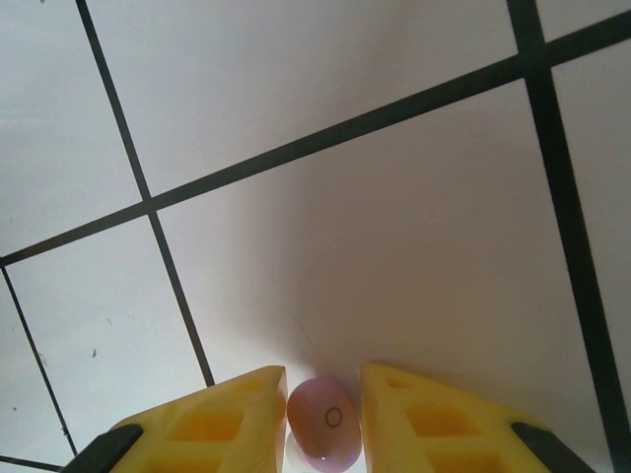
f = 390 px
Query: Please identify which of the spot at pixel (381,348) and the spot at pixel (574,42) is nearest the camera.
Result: The spot at pixel (574,42).
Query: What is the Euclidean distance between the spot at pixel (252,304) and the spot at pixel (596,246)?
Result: 7.7 cm.
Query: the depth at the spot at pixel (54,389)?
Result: 16.7 cm.
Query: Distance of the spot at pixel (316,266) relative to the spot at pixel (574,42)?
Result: 6.3 cm.
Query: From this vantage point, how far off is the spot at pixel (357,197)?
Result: 8.3 cm.
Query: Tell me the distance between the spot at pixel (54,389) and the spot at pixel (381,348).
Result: 15.6 cm.
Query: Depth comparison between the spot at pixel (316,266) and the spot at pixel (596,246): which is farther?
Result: The spot at pixel (316,266).
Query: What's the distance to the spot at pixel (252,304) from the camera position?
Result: 10.4 cm.
